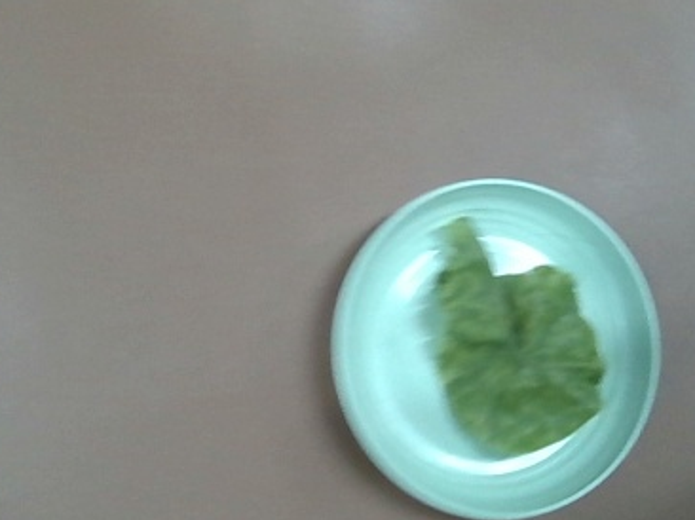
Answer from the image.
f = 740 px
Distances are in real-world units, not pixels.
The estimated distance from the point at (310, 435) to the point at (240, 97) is 21.4 cm.
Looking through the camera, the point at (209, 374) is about 43.7 cm away.
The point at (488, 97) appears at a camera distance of 49.4 cm.
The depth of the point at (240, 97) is 46.4 cm.
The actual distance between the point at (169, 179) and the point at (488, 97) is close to 21.5 cm.
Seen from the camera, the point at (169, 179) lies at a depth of 45.0 cm.
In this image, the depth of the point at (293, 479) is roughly 43.7 cm.
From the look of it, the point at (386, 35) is 48.7 cm from the camera.
